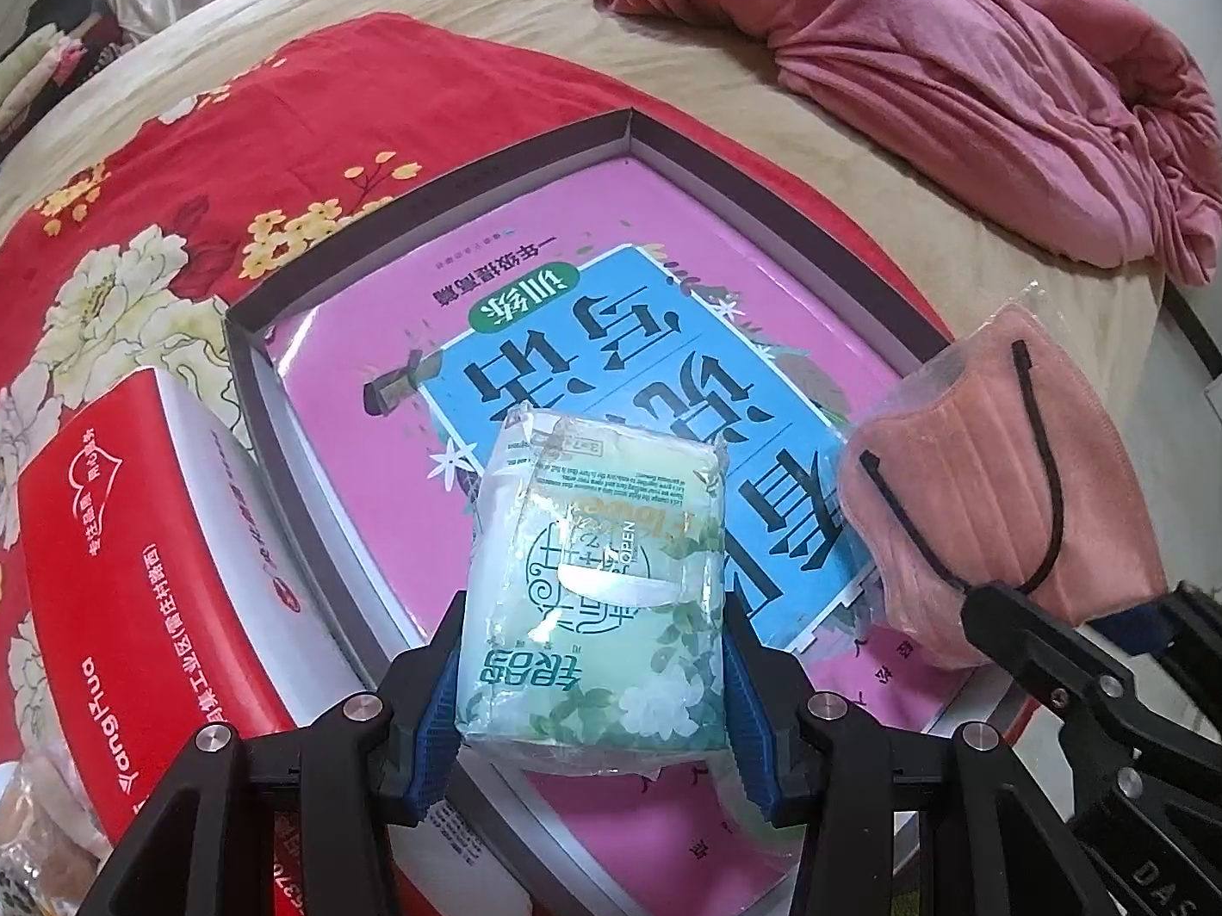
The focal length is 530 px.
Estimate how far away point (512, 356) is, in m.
0.200
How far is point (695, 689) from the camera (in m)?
0.096
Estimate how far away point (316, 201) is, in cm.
25.2
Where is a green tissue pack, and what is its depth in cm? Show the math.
Position in the image: (598, 592)
Edge pixels: (469, 586), (723, 598)
Span in the image = sqrt((723 - 469)^2 + (598 - 586)^2) = 254 px
Physical span ≈ 5.2 cm
Depth = focal length * physical span / span in the image = 530 * 5.2 / 254 = 10.9 cm
